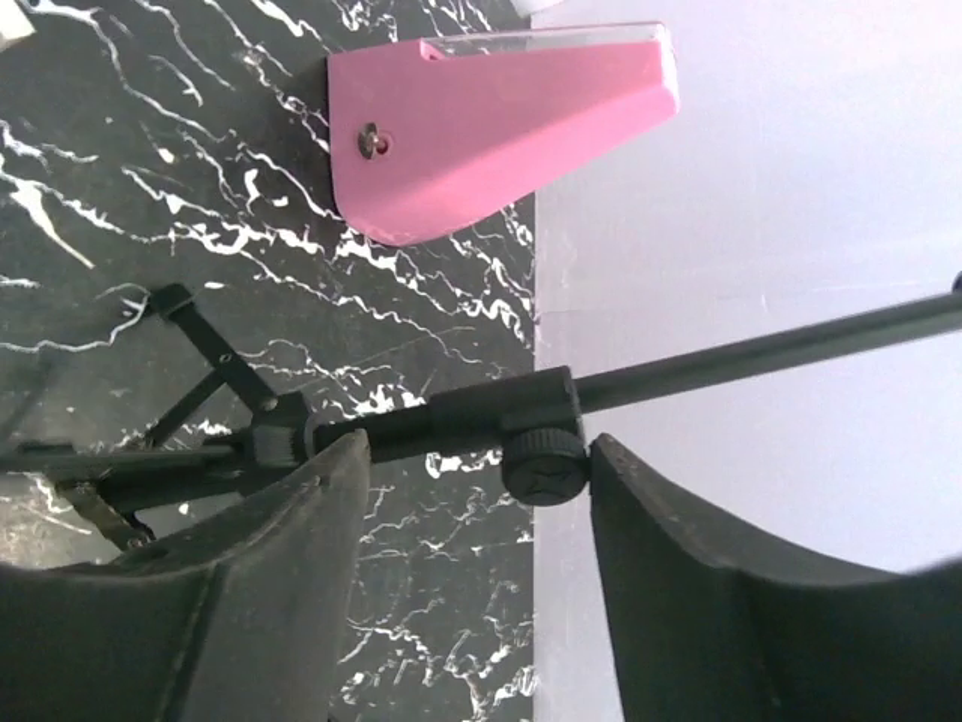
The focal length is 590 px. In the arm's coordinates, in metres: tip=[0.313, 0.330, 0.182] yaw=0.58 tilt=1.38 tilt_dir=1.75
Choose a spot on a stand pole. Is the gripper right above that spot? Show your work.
Stand pole: at (722, 361)
Spot straight below the gripper: (475, 445)
Gap right in the picture ≈ 0.035 m
Gap up in the picture ≈ 0.024 m
Picture right, in the arm's axes = (cos(yaw), sin(yaw)) = (cos(0.58), sin(0.58)) = (0.836, 0.548)
Picture up, in the arm's axes = (-sin(yaw), cos(yaw)) = (-0.548, 0.836)
Move = gap right · picture right + gap up · picture up = 0.035 · (0.836, 0.548) + 0.024 · (-0.548, 0.836) = (0.016, 0.039) m
Goal = tip + move = (0.313, 0.330) + (0.016, 0.039) = (0.329, 0.369) m
Length of the move = √(0.016² + 0.039²) = 0.042 m
Lined up (within 0.02 m)? 0.042 ≥ 0.02, so no
